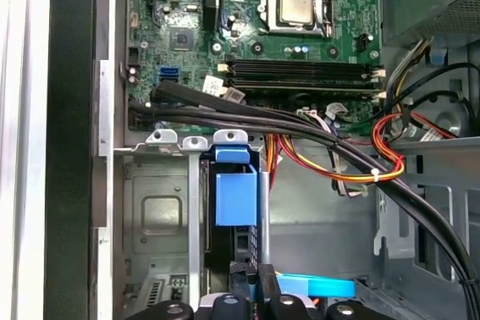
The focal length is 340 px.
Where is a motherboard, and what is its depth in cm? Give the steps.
Position in the image: (259, 22)
Edge pixels: (128, 35), (378, 35)
Span in pixels = 378 - 128 = 250 px
Actual span: about 24.5 cm
Distance = focal length * actual span / span in pixels = 340 * 24.5 / 250 = 33.3 cm
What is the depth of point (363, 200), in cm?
34.3
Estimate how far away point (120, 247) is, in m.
0.29
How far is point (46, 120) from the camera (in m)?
0.14
